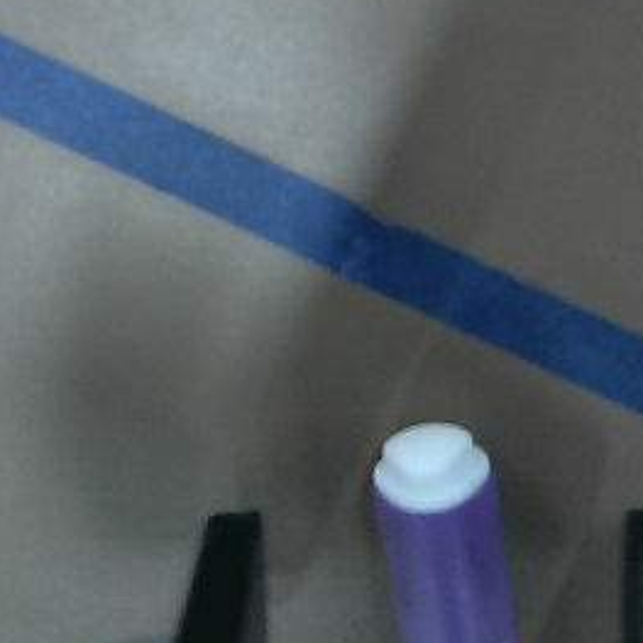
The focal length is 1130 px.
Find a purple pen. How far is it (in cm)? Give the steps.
Location: (436, 495)
Opposite edges: (395, 598), (506, 582)
Apparent span = √((506 - 395)² + (598 - 582)²) = 112 px
Real span ≈ 1.5 cm
Depth = focal length · real span / apparent span = 1130 · 1.5 / 112 = 15.1 cm
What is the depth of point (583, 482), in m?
0.152
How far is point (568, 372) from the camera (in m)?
0.148
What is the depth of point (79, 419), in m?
0.150
